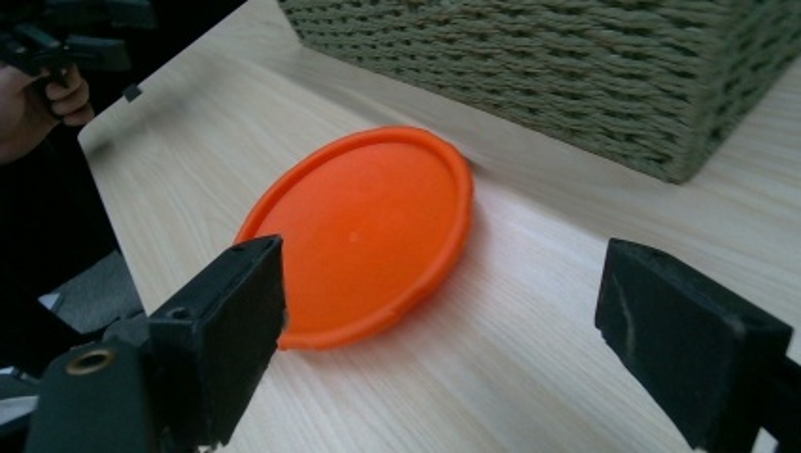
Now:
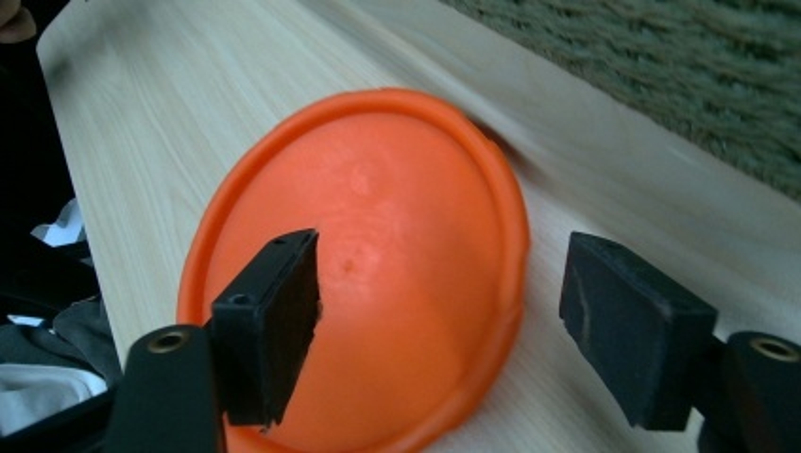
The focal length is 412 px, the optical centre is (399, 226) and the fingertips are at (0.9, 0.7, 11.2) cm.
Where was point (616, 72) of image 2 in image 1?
[520, 106]
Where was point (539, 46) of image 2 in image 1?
[476, 100]
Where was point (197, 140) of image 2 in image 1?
[230, 180]
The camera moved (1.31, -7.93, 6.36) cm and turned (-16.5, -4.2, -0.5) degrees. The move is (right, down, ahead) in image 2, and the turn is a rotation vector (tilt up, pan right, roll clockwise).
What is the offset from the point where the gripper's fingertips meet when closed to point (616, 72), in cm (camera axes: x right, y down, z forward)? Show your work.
Same point in image 1: (520, 106)
Lens distortion: small
Without the rotation = (520, 106) rotated by (16.5, 4.2, 0.5) degrees = (576, -43)
Parallax in y = -43 - 72 = -115 px
Pixels from centre = -43 - 226 = -269 px
Depth = (focal length · move down - pixels from centre · move ahead) / parallax = (412 · (-7.93) - (-269) · 6.36) / (-115) = (-3267.16 - (-1710.84)) / (-115) = -1556.32 / (-115) = 13.5 cm
Right of the camera = (x - centre x) · depth / focal length = (616 - 399) · 13.5 / 412 = 7.1 cm
Down from the camera = (y - centre y) · depth / focal length = (72 - 226) · 13.5 / 412 = -5.0 cm
From the fingertips = (right, down, depth) - fingertips = (7.1, -5.0, 13.5) - (0.9, 0.7, 11.2) = (6.2, -5.7, 2.3) cm
Would the fingertips close on that exact spot? no
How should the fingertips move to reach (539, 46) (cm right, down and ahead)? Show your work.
Same point in image 1: (476, 100)
Lens distortion: small
Without the rotation = (476, 100) rotated by (16.5, 4.2, 0.5) degrees = (524, -50)
Parallax in y = -50 - 46 = -96 px
Pixels from centre = -50 - 226 = -276 px
Depth = (focal length · move down - pixels from centre · move ahead) / parallax = (412 · (-7.93) - (-276) · 6.36) / (-96) = (-3267.16 - (-1755.36)) / (-96) = -1511.8 / (-96) = 15.7 cm
Right of the camera = (x - centre x) · depth / focal length = (539 - 399) · 15.7 / 412 = 5.3 cm
Down from the camera = (y - centre y) · depth / focal length = (46 - 226) · 15.7 / 412 = -6.9 cm
From the fingertips = (right, down, depth) - fingertips = (5.3, -6.9, 15.7) - (0.9, 0.7, 11.2) = (4.4, -7.6, 4.5) cm
Would the fingertips close on that exact spot? no
